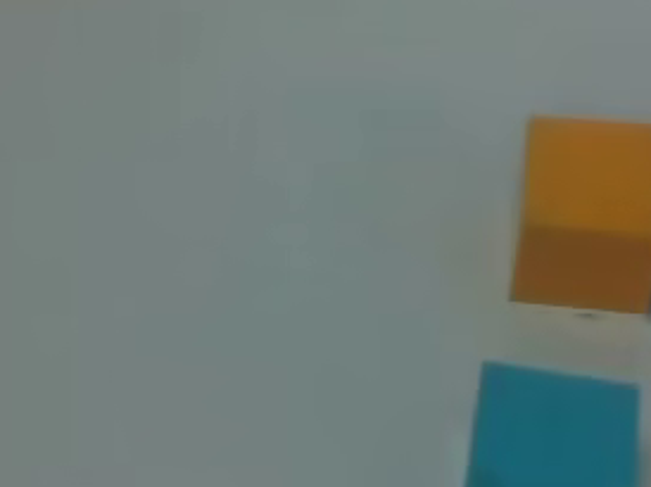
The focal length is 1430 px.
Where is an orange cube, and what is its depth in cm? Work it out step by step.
Pixel: (597, 222)
Edges: (585, 306), (605, 122)
Size in pixels = √((605 - 585)² + (306 - 122)²) = 185 px
True size ≈ 5.3 cm
Depth = focal length × true size / size in pixels = 1430 × 5.3 / 185 = 41.0 cm
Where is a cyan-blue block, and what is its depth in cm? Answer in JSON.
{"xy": [554, 471], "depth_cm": 35.2}
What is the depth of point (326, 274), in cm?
43.0
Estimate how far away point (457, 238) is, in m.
0.437
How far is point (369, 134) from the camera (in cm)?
46.2
